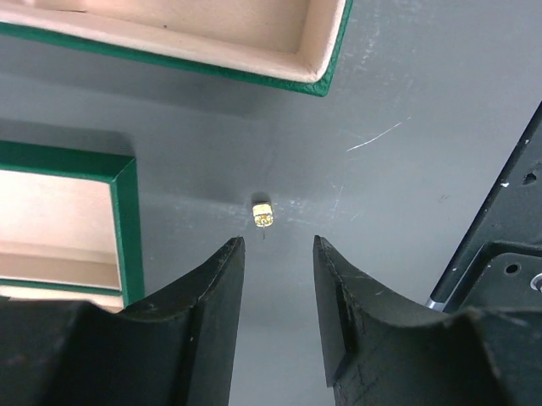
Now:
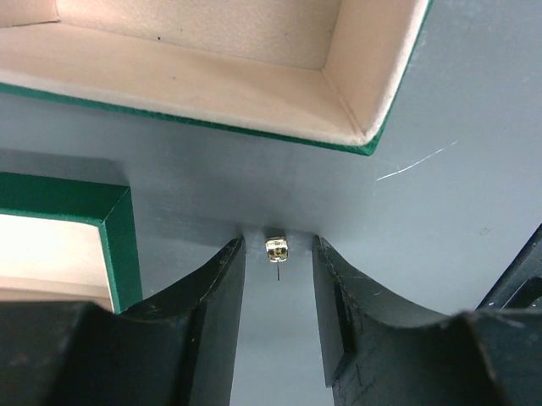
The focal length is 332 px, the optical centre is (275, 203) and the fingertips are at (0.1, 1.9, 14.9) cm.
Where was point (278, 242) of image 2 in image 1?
[263, 207]
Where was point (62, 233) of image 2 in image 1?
[73, 196]
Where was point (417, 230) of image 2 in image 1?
[384, 198]
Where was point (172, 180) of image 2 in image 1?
[172, 151]
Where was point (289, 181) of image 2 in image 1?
[271, 150]
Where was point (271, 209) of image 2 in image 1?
[257, 177]
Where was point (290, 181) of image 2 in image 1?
[273, 150]
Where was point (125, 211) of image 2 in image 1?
[131, 178]
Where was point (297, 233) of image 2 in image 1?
[280, 200]
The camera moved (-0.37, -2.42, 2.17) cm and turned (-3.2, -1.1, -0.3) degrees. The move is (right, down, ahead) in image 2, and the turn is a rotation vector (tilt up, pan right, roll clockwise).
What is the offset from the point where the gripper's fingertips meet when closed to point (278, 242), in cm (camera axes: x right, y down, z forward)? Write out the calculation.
Match in image 1: (263, 207)
Lens distortion: small
Corrected for the turn = (263, 207) rotated by (3.2, 1.1, 0.3) degrees = (269, 188)
Parallax in y = 188 - 242 = -54 px
Pixels from centre = 188 - 203 = -15 px
Depth = (focal length * move down - pixels from centre * move ahead) / parallax = (332 * (-2.42) - (-15) * 2.17) / (-54) = (-803.44 - (-32.55)) / (-54) = -770.89 / (-54) = 14.3 cm
Right of the camera = (x - centre x) * depth / focal length = (278 - 275) * 14.3 / 332 = 0.1 cm
Down from the camera = (y - centre y) * depth / focal length = (242 - 203) * 14.3 / 332 = 1.7 cm
Offset = (right, down, depth) - fingertips = (0.1, 1.7, 14.3) - (0.1, 1.9, 14.9) = (0.0, -0.2, -0.6) cm
Would the fingertips close on that exact spot? yes
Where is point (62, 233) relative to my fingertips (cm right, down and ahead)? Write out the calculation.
Match in image 1: (73, 196)
Lens distortion: small
Corrected for the turn = (73, 196) rotated by (3.2, 1.1, 0.3) degrees = (81, 177)
Parallax in y = 177 - 233 = -56 px
Pixels from centre = 177 - 203 = -26 px
Depth = (focal length * move down - pixels from centre * move ahead) / parallax = (332 * (-2.42) - (-26) * 2.17) / (-56) = (-803.44 - (-56.42)) / (-56) = -747.02 / (-56) = 13.3 cm
Right of the camera ~ -8.7 cm
Down from the camera ~ 1.2 cm
Offset = (right, down, depth) - fingertips = (-8.7, 1.2, 13.3) - (0.1, 1.9, 14.9) = (-8.8, -0.7, -1.6) cm
Would the fingertips close on that exact spot? no
